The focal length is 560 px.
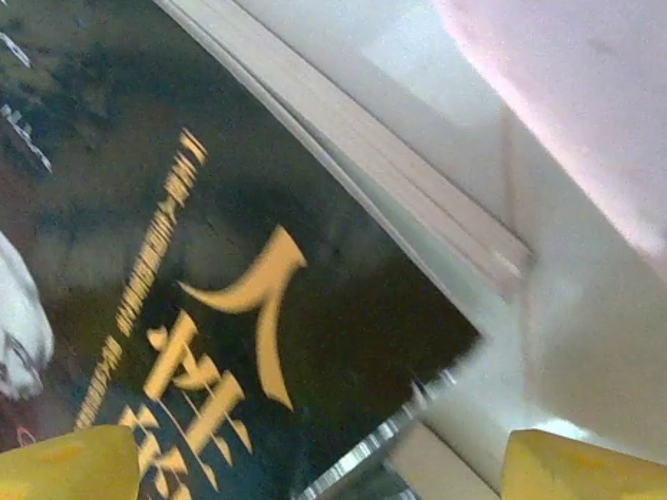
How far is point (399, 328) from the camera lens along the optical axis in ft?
0.27

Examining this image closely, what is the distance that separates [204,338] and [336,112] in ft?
0.17

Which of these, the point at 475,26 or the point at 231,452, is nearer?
the point at 475,26

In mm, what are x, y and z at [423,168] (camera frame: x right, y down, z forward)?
(14, -13, 91)

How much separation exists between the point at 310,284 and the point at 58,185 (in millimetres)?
68

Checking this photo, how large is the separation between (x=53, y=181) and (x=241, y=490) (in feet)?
0.26

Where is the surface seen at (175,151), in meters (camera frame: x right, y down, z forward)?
(-0.027, -0.017, 0.097)

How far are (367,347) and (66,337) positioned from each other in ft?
0.31

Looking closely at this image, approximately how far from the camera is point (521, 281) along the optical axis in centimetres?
9.0

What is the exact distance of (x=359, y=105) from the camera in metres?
0.09

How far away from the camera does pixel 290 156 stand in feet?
0.27

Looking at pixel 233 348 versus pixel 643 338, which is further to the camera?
pixel 233 348

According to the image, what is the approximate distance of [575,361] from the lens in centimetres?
9.0

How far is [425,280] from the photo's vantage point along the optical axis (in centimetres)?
7.8

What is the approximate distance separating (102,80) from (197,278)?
40mm

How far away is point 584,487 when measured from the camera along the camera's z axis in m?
0.07

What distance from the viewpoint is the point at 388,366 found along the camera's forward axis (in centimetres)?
8.6

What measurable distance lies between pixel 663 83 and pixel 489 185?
0.085 feet

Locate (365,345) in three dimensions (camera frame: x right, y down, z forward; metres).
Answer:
(0.005, 0.015, 0.087)

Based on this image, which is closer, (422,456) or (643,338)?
(643,338)

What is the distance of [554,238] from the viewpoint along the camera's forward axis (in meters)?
0.08
